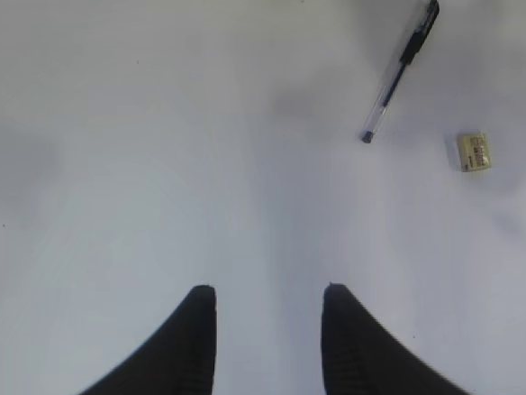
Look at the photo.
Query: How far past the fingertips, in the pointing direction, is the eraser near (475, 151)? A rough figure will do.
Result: Around 11 in to go.
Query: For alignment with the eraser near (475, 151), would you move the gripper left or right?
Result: right
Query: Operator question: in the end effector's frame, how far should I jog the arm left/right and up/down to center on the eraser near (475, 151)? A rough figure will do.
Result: Move the gripper 7 in right and 1 in down.
